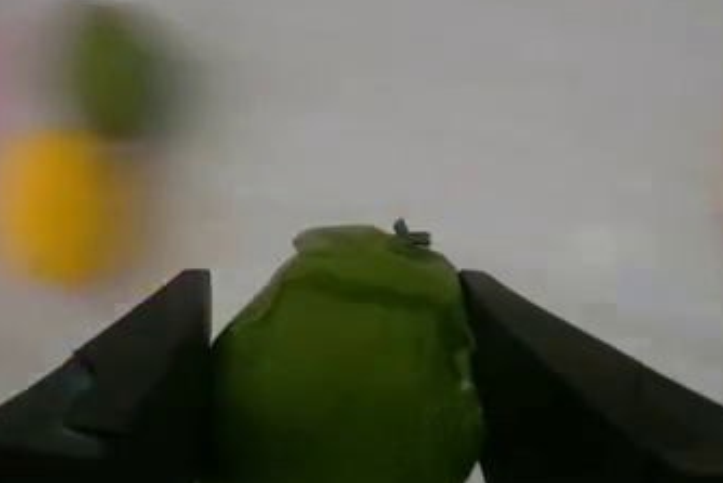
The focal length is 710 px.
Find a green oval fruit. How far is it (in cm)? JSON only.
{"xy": [345, 432], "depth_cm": 8.4}
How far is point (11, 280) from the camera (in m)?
0.312
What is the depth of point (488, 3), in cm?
24.1
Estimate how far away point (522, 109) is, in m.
0.222
